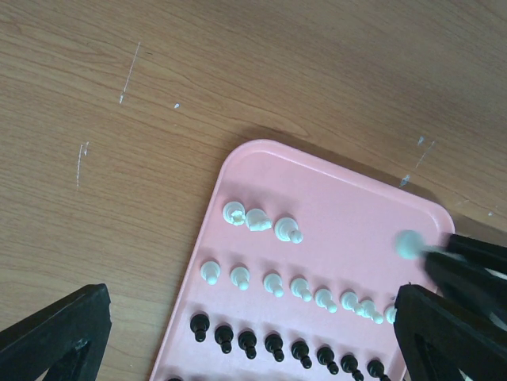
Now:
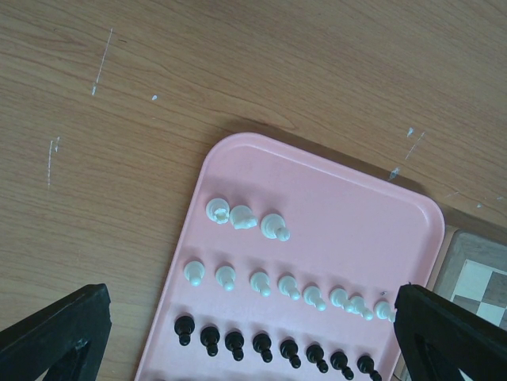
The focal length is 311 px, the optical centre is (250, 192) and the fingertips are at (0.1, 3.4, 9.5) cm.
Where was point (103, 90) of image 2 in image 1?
[129, 99]
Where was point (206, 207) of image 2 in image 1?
[223, 209]
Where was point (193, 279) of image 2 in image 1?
[209, 278]
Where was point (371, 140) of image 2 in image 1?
[383, 148]
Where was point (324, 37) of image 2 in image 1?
[337, 50]
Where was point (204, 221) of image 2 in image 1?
[221, 223]
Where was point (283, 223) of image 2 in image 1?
[296, 226]
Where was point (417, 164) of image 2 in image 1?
[427, 172]
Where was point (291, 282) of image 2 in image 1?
[302, 284]
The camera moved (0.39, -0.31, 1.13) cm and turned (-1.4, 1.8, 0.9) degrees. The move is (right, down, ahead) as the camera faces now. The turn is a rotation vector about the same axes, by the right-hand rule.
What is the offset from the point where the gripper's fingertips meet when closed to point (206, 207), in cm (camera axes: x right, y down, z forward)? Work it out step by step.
In image 1: (223, 209)
Lens distortion: small
With the camera's turn undone = (223, 209) rotated by (1.4, -1.8, -0.9) degrees = (213, 202)
Shift in x = 213 − 206 = 7 px, too small to triangulate
Estimated depth ≈ 23.1 cm
Right of the camera = (x − centre x) × depth / focal length = (206 − 250) × 23.1 / 311 = -3.3 cm
Down from the camera = (y − centre y) × depth / focal length = (207 − 192) × 23.1 / 311 = 1.1 cm
From the fingertips = (right, down, depth) − fingertips = (-3.3, 1.1, 23.1) − (0.1, 3.4, 9.5) = (-3.4, -2.3, 13.6) cm
Between the fingers? no
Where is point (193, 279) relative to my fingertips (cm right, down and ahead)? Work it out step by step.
In image 1: (209, 278)
Lens distortion: small
With the camera's turn undone = (209, 278) rotated by (1.4, -1.8, -0.9) degrees = (201, 271)
Shift in x = 201 − 193 = 8 px, too small to triangulate
Estimated depth ≈ 22.2 cm
Right of the camera = (x − centre x) × depth / focal length = (193 − 250) × 22.2 / 311 = -4.1 cm
Down from the camera = (y − centre y) × depth / focal length = (279 − 192) × 22.2 / 311 = 6.2 cm
From the fingertips = (right, down, depth) − fingertips = (-4.1, 6.2, 22.2) − (0.1, 3.4, 9.5) = (-4.2, 2.8, 12.7) cm
Between the fingers? no
